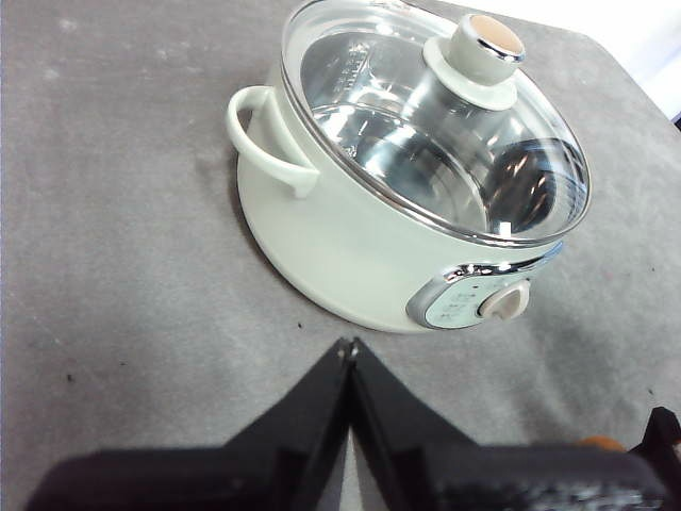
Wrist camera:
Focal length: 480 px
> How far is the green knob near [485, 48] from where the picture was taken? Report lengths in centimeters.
28.6 centimeters.
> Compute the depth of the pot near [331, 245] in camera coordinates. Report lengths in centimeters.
30.3 centimeters.
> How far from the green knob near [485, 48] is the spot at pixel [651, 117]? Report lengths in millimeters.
768 millimeters.
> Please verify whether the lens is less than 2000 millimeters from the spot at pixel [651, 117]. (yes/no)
Yes.
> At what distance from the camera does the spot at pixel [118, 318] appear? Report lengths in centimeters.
31.2 centimeters.
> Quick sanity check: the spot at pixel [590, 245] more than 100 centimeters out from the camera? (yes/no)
No.
